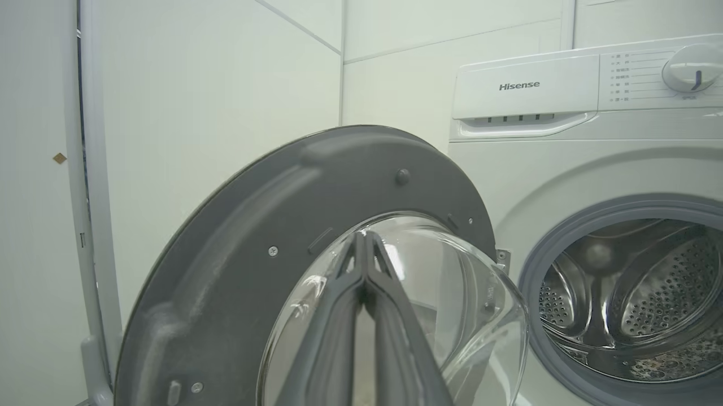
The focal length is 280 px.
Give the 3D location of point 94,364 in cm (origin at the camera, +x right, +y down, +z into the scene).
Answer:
(-62.3, 39.2, 61.9)

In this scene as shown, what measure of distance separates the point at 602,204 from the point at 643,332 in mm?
215

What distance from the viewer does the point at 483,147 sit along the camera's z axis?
0.429 meters

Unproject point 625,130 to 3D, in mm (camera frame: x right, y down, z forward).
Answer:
(342, -87, 348)

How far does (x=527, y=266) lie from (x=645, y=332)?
19.7 cm

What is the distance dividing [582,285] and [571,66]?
32.8 cm

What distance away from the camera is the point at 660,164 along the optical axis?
0.337m

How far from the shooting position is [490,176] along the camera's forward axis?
0.428 m

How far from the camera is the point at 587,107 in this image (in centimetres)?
36.4

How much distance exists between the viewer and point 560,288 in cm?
43.7

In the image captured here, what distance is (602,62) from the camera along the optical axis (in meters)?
0.352

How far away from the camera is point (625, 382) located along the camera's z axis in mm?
392

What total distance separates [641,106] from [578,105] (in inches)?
2.74

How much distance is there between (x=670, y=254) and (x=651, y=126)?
0.608 feet

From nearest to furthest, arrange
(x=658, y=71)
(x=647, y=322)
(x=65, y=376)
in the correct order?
(x=658, y=71), (x=647, y=322), (x=65, y=376)

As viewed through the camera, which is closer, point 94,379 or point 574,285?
point 574,285

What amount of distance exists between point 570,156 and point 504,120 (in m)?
0.101

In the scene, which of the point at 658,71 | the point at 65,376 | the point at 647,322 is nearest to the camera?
the point at 658,71

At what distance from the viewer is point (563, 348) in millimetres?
429

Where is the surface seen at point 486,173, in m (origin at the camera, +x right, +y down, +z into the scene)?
(0.193, -0.037, 0.430)

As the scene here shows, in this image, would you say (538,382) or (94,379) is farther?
(94,379)

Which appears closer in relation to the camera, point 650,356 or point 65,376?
point 650,356

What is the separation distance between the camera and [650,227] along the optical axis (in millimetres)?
369
